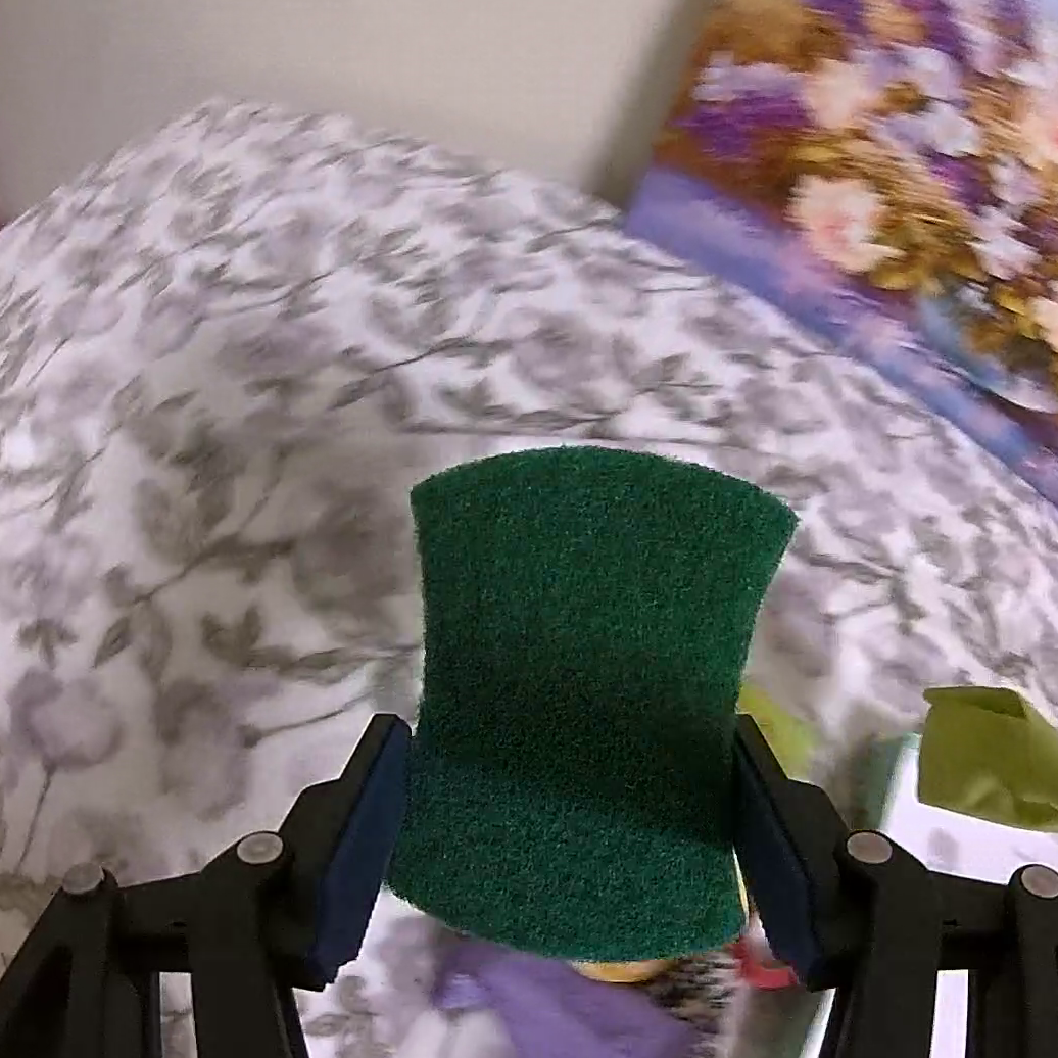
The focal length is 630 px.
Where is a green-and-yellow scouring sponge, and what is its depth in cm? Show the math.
Location: (596, 714)
Endpoints: (422, 685), (738, 726)
Apparent size = √((738 − 422)² + (726 − 685)²) = 319 px
Physical size ≈ 5.9 cm
Distance from the camera = focal length × physical size / apparent size = 630 × 5.9 / 319 = 11.7 cm
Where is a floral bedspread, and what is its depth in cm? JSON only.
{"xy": [152, 438], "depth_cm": 28.0}
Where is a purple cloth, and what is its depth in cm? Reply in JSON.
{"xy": [581, 1030], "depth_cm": 17.3}
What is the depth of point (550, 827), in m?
0.104
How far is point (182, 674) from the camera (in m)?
0.239
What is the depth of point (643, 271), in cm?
43.1
